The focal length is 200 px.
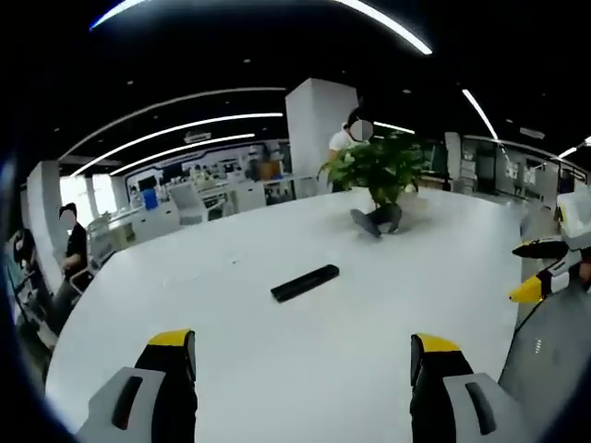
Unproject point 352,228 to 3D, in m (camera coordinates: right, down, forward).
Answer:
(0.158, -0.025, 0.641)

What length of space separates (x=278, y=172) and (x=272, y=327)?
2.861 meters

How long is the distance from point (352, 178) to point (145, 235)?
92.39 inches

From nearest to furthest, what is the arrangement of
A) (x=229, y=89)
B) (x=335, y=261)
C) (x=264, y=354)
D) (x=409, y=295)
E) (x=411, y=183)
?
(x=264, y=354)
(x=409, y=295)
(x=335, y=261)
(x=411, y=183)
(x=229, y=89)

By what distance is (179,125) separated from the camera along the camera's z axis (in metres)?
3.217

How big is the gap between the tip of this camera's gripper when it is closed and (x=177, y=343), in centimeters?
8.2

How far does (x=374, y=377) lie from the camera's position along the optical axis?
0.605 ft

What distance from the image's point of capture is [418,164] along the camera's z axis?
0.546m

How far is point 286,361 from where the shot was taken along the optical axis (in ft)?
0.739

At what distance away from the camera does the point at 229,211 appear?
2.358 meters

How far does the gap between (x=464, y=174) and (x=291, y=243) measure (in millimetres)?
5180

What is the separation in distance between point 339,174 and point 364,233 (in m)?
0.210

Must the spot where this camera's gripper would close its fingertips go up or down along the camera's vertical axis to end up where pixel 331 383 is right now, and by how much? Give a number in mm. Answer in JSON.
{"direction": "down", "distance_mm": 129}

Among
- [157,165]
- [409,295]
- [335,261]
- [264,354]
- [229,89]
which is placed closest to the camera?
[264,354]

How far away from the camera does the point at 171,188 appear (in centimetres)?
161.5

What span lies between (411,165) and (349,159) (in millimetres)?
212

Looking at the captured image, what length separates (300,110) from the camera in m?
2.723

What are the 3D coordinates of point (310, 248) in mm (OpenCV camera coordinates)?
(15, 35, 534)

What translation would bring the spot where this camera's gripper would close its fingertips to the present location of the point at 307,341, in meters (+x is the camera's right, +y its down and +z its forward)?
(0.007, 0.103, 0.133)

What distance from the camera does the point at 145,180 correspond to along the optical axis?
330.5 cm

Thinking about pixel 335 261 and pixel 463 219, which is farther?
pixel 463 219

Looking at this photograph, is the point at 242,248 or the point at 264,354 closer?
the point at 264,354

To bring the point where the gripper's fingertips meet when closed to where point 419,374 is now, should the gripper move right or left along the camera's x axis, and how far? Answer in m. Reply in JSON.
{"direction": "right", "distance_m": 0.055}

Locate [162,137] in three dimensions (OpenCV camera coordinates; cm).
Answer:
(-369.8, -253.3, 356.2)

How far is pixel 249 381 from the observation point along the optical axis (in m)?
0.194

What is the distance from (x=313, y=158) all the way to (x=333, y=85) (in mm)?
1336

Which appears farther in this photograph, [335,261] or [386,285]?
[335,261]
